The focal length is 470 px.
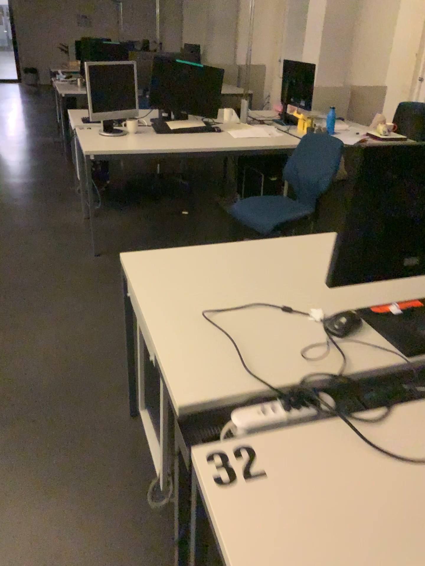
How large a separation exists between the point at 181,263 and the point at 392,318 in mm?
684

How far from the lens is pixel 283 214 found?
3020 mm

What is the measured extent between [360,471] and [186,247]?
1050mm

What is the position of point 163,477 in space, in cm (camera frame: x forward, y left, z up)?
(151, 15, -64)

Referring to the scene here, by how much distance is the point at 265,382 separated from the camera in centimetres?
107

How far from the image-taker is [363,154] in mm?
1029

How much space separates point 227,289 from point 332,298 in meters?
0.31

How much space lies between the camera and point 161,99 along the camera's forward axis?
3.60m

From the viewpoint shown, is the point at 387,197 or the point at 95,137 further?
the point at 95,137

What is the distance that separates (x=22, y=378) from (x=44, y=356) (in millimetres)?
169

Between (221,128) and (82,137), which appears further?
(221,128)

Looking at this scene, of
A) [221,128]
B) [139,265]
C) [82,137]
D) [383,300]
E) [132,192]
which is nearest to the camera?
[383,300]

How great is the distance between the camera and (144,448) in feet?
5.70

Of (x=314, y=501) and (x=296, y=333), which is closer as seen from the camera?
(x=314, y=501)

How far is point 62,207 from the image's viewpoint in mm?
4191

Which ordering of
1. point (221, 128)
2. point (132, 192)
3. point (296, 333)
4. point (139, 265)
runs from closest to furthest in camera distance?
point (296, 333), point (139, 265), point (221, 128), point (132, 192)

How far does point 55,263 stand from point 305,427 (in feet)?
8.52

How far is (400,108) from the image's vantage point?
394 cm

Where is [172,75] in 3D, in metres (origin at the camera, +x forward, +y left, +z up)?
(3.56, 0.29, 1.52)

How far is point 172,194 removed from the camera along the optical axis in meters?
4.55

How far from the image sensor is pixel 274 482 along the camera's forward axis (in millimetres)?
826

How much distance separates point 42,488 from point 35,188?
11.8ft

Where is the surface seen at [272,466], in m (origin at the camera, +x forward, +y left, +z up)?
(0.86, -0.11, -0.34)
